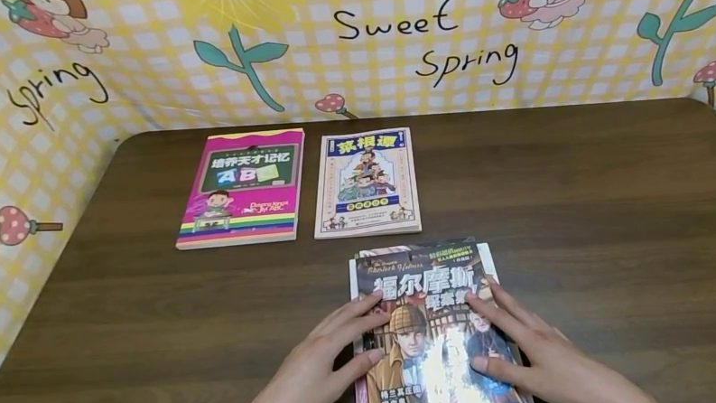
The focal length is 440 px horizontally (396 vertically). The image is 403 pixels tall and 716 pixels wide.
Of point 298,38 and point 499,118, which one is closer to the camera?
point 298,38

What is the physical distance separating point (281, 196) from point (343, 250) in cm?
13.1

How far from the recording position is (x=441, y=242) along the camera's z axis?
538mm

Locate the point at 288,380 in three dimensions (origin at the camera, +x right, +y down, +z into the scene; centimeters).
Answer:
(-5.8, 17.1, 40.7)

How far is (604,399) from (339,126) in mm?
566

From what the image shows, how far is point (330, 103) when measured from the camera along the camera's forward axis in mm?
712

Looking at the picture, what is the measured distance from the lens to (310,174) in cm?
67.9

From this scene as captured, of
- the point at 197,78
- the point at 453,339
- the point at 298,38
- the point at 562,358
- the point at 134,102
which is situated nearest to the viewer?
the point at 562,358

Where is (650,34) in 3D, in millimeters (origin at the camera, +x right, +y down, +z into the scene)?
(430, -272, 586)

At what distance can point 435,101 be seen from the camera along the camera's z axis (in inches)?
28.04

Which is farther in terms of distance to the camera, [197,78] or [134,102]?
[134,102]

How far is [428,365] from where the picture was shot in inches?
17.52

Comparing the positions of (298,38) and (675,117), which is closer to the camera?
(298,38)

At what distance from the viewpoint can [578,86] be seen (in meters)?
0.682

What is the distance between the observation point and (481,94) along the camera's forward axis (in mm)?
701

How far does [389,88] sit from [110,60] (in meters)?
0.393

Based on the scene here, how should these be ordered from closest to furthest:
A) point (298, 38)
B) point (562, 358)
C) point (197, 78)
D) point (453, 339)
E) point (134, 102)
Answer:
point (562, 358)
point (453, 339)
point (298, 38)
point (197, 78)
point (134, 102)

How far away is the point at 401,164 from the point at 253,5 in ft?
1.006

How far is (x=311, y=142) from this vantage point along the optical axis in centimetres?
73.1

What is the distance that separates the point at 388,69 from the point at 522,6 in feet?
0.684

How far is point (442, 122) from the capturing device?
0.746 meters

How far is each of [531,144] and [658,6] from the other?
275 millimetres

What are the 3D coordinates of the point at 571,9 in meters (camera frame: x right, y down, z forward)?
(0.291, -0.290, 0.552)
